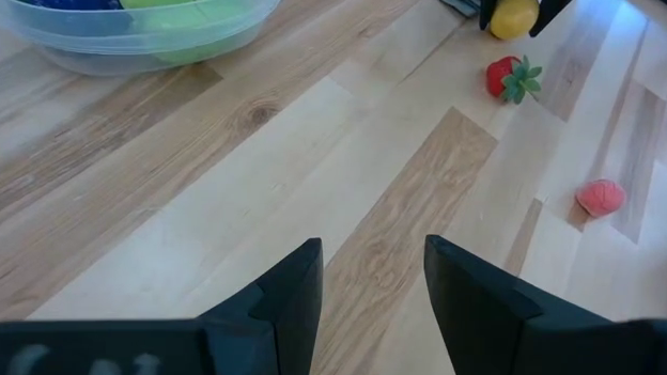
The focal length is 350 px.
(1) From the camera, how far is the surface at (339,17) (meters)?
Solution: ~0.292 m
(2) Report the depth value at the surface at (533,53). Measure in meters.
Solution: ~0.341 m
(3) Say how far the surface at (113,183) is from the surface at (102,223). Measure in meters.
Solution: ~0.023 m
(4) What distance is the surface at (393,51) from the camera at (meters)?
Solution: ~0.289 m
